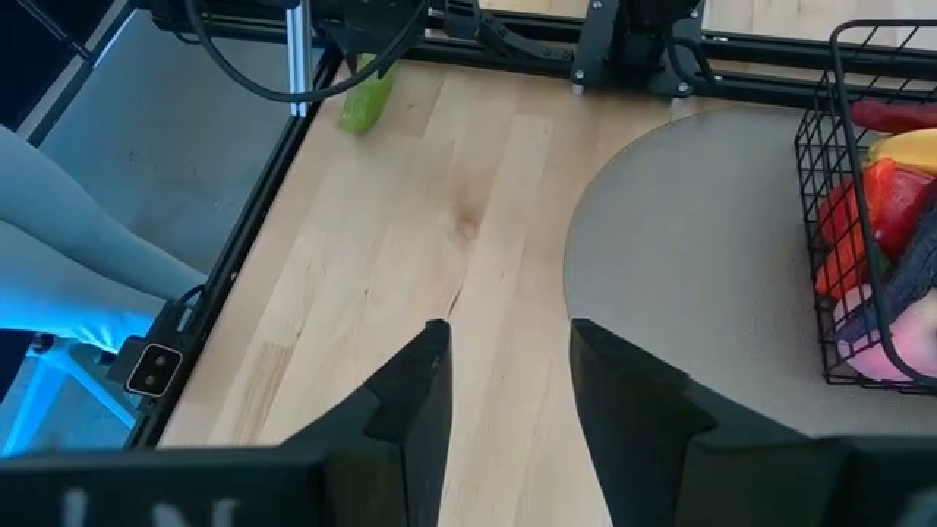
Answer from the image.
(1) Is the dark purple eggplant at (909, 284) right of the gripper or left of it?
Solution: The dark purple eggplant at (909, 284)? right.
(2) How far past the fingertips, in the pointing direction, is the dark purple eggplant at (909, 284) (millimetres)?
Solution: It's 194 millimetres.
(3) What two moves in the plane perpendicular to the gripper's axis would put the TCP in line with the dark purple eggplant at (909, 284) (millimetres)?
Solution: Shift 286 millimetres right and 67 millimetres down.
